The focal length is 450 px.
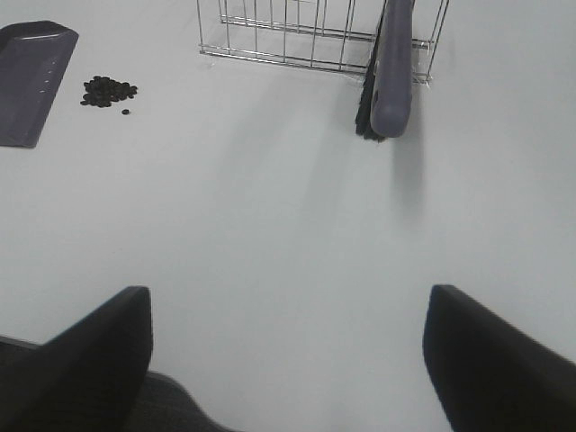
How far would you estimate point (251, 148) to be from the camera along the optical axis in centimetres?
47.6

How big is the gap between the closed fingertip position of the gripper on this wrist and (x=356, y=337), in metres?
0.248

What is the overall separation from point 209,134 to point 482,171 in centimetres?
28.8

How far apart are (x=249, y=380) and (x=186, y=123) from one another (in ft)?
0.938

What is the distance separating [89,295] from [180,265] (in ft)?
0.244

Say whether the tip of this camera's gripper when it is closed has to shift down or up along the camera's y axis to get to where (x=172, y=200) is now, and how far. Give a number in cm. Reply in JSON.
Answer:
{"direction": "up", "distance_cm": 3.2}

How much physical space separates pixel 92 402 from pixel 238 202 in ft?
1.136

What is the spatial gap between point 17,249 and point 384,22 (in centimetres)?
38.1

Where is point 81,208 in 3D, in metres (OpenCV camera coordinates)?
(-0.192, 0.007, 0.422)

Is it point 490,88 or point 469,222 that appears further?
point 490,88

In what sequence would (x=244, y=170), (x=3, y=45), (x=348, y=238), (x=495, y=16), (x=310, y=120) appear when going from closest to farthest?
(x=348, y=238)
(x=244, y=170)
(x=310, y=120)
(x=3, y=45)
(x=495, y=16)

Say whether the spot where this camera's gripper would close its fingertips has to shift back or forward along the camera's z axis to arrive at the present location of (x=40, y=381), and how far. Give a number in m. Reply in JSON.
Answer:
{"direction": "back", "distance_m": 0.047}

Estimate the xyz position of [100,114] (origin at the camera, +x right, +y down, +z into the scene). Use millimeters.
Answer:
(-208, -95, 502)

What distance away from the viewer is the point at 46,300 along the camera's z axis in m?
0.365

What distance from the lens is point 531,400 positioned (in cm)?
7.5

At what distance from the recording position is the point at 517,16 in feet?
2.140

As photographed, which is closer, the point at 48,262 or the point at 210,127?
the point at 48,262

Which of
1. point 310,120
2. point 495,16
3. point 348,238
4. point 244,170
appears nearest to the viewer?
point 348,238

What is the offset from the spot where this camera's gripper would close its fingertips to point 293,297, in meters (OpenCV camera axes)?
(0.004, 0.048, 0.250)

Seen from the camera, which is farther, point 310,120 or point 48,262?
point 310,120

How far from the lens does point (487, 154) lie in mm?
479

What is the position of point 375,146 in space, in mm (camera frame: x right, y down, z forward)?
(94, -58, 483)

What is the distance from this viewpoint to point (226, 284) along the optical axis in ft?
1.234

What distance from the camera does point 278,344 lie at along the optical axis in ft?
1.136

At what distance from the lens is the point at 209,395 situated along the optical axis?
0.322 m

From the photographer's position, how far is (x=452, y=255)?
0.399 meters

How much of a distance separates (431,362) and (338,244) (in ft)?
0.938
